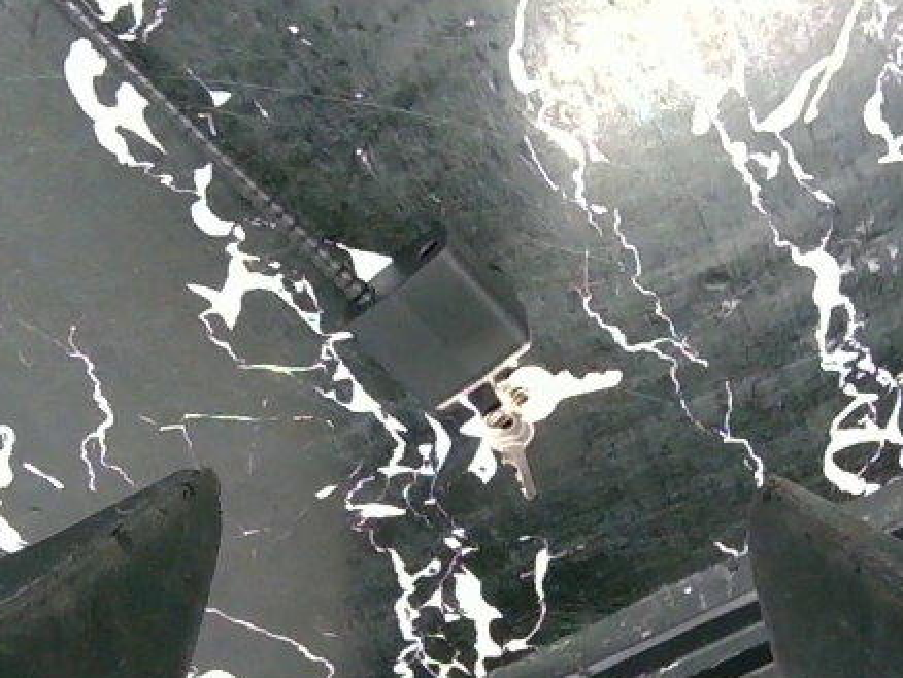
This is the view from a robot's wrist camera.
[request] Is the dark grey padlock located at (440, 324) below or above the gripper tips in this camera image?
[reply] above
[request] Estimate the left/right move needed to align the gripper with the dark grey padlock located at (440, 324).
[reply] 1.1 centimeters left
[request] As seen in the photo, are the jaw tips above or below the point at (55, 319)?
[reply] below
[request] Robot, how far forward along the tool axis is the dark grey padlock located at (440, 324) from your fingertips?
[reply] 6.4 centimeters
